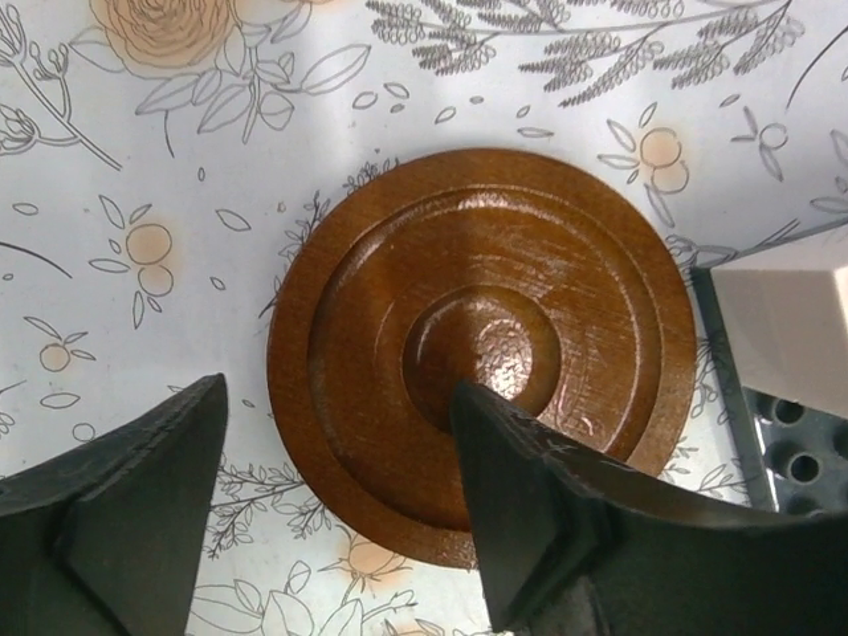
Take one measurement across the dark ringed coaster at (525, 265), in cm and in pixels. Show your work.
Real span ≈ 10.9 cm
Opposite edges: (285, 444), (665, 249)
Span in pixels = √((665 − 285)² + (444 − 249)²) = 427 px
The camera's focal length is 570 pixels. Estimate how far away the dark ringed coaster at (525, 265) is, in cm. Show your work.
Distance from the camera = focal length × real span ÷ span in pixels = 570 × 10.9 ÷ 427 = 14.6 cm
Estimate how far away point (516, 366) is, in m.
0.15
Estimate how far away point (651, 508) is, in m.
0.07
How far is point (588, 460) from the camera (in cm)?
9.1
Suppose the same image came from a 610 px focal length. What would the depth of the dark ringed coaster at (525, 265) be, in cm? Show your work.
Distance from the camera = focal length × real span ÷ span in pixels = 610 × 10.9 ÷ 427 = 15.6 cm
